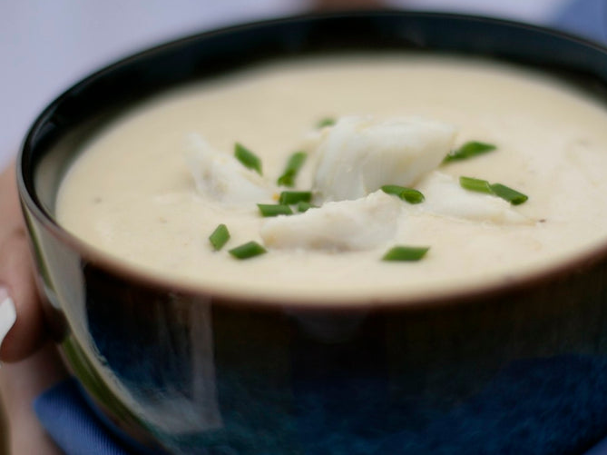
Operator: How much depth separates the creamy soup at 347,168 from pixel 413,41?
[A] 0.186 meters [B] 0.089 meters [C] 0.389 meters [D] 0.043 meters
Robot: B
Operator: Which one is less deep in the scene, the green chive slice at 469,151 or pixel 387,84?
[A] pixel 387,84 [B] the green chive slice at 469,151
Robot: B
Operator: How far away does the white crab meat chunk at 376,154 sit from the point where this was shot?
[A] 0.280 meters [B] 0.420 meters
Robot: A
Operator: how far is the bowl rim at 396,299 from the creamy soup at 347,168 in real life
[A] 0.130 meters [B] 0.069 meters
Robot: B
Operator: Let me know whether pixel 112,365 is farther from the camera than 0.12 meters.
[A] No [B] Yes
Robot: B
